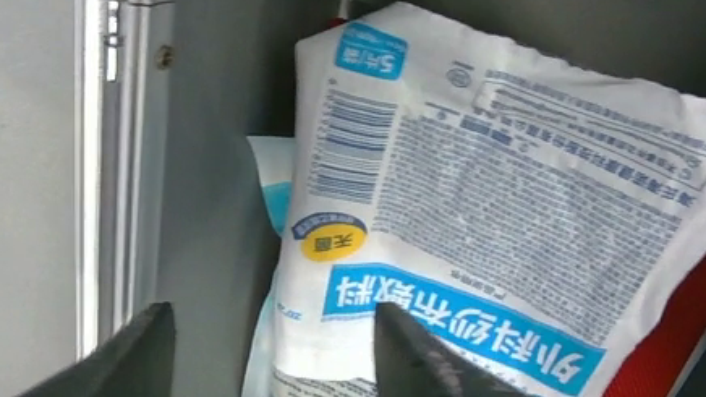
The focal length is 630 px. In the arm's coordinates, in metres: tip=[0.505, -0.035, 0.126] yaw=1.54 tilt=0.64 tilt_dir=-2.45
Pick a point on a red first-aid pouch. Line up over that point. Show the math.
Red first-aid pouch: pixel (658, 365)
Going straight down, the gripper lands at: (313, 268)
Gap right in the picture ≈ 0.092 m
Gap up in the picture ≈ -0.037 m
Picture right, in the arm's axes = (cos(yaw), sin(yaw)) = (cos(1.54), sin(1.54)) = (0.031, 1.000)
Picture up, in the arm's axes = (-sin(yaw), cos(yaw)) = (-1.000, 0.031)
Move = gap right · picture right + gap up · picture up = 0.092 · (0.031, 1.000) + (-0.037) · (-1.000, 0.031) = (0.040, 0.091) m
Target = tip + move = (0.505, -0.035) + (0.040, 0.091) = (0.545, 0.056) m
Length of the move = √(0.040² + 0.091²) = 0.099 m
Already lined up (within 0.02 m)? 0.099 ≥ 0.02, so no
